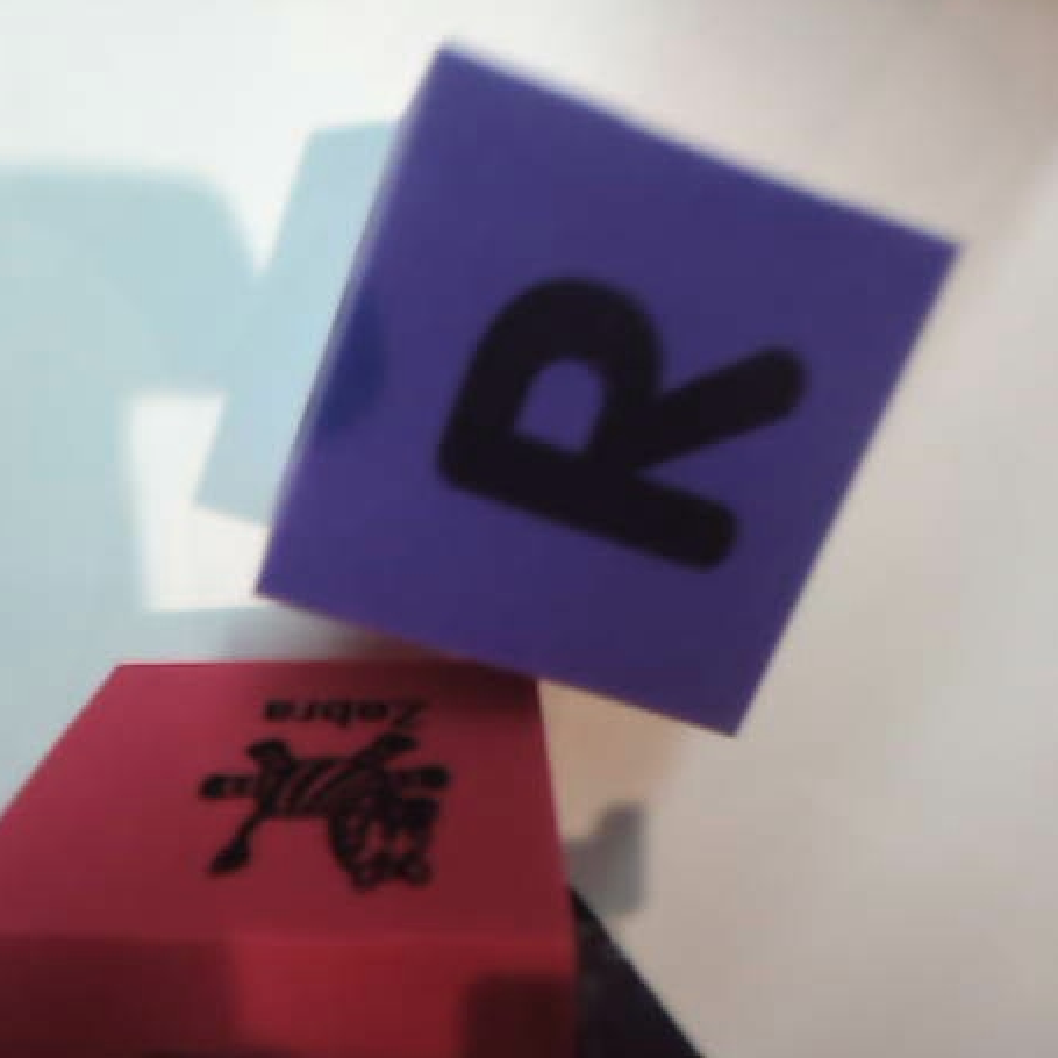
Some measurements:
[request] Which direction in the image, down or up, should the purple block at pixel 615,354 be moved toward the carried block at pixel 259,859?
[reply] down
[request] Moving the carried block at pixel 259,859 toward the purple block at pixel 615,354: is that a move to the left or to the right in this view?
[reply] right
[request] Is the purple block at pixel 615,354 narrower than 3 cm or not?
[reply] no
